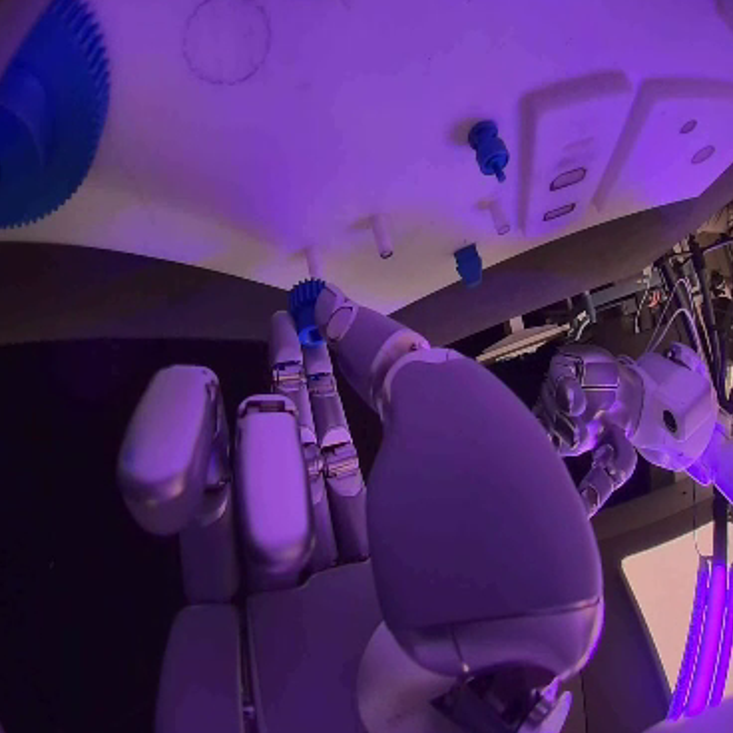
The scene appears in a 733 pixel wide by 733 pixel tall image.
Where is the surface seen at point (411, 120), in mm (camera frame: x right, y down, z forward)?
(16, -77, 88)

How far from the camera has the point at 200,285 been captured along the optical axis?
14.6cm

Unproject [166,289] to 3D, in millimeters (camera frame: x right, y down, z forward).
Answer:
(-118, -39, 133)

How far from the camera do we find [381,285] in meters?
0.228

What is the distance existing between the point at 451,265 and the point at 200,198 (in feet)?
0.647

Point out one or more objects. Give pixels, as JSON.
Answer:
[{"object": "large blue gear", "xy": [32, 108]}, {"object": "small blue gear", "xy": [303, 303]}]

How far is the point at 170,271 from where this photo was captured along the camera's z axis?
4.80 inches

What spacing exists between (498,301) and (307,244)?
13.73 inches

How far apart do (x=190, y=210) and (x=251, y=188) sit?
26 mm

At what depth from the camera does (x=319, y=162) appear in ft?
0.319

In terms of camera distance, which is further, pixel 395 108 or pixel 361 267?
pixel 361 267

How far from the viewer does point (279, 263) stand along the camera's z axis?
0.151 metres

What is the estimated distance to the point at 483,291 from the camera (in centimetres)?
32.2

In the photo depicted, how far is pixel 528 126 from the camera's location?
90 mm

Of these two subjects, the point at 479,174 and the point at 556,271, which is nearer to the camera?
the point at 479,174

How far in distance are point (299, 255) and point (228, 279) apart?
0.157 feet

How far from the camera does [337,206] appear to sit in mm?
124

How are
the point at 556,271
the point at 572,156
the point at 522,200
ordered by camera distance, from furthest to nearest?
the point at 556,271 > the point at 522,200 > the point at 572,156
